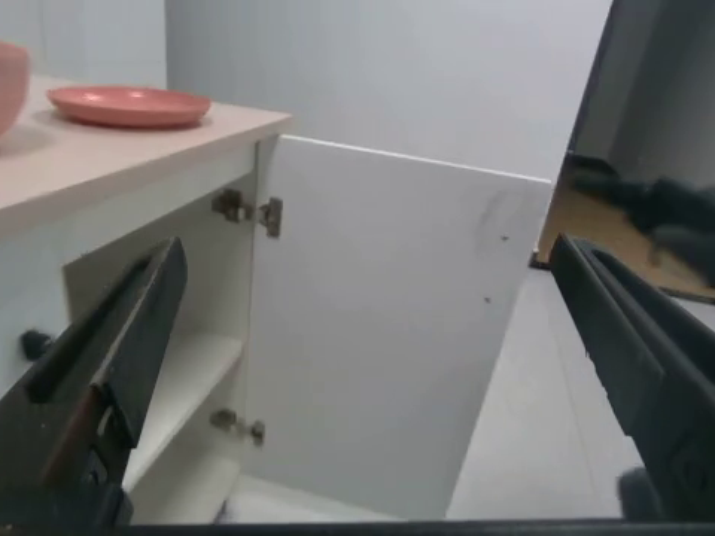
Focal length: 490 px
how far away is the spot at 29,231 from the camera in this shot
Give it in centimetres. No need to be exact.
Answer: It's roughly 34 centimetres from the lens.
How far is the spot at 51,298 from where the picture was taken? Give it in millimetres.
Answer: About 379 millimetres from the camera.
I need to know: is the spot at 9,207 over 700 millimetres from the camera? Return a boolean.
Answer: false
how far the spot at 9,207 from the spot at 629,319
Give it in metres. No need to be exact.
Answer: Around 0.35 metres.
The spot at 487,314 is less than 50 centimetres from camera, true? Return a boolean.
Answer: false
